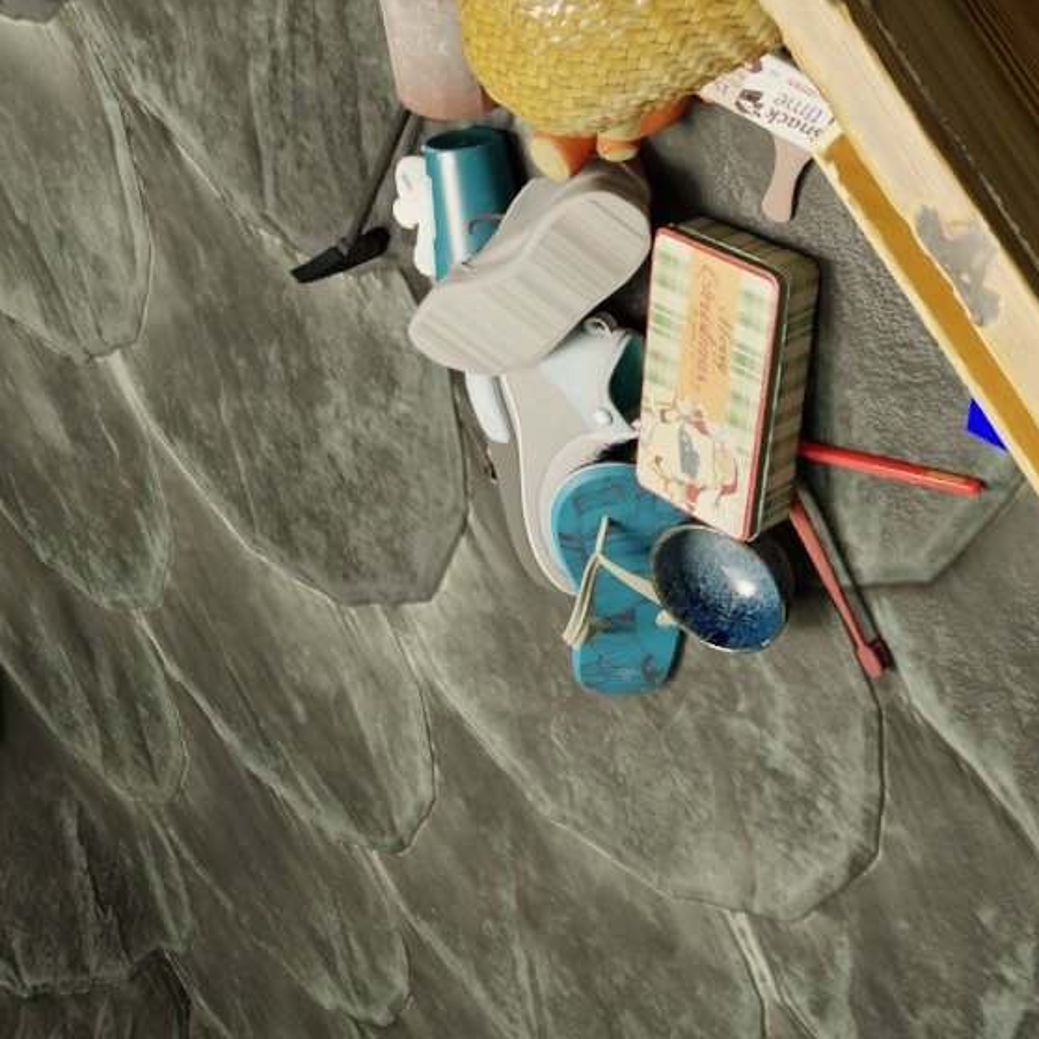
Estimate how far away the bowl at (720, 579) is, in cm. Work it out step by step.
Opposite edges: (649, 577), (793, 577)
Real size parallel to the image plane ~ 10.7 cm
Apparent size = 793 - 649 = 144 px
Focal length ~ 1710 px
Depth = focal length * real size / apparent size = 1710 * 10.7 / 144 = 127.1 cm
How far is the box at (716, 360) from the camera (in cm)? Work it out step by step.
Opposite edges: (740, 229), (704, 523)
Real size parallel to the image plane ~ 20.3 cm
Apparent size = sqrt((740 - 704)**2 + (523 - 229)**2) = 296 px
Depth = focal length * real size / apparent size = 1710 * 20.3 / 296 = 117.3 cm
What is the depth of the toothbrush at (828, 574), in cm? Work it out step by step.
Opposite edges: (793, 496), (882, 674)
Real size parallel to the image plane ~ 14.3 cm
Apparent size = sqrt((882 - 793)**2 + (674 - 496)**2) = 199 px
Depth = focal length * real size / apparent size = 1710 * 14.3 / 199 = 122.9 cm
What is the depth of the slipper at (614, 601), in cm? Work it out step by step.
Opposite edges: (618, 462), (618, 694)
Real size parallel to the image plane ~ 18.2 cm
Apparent size = 694 - 462 = 232 px
Depth = focal length * real size / apparent size = 1710 * 18.2 / 232 = 134.1 cm
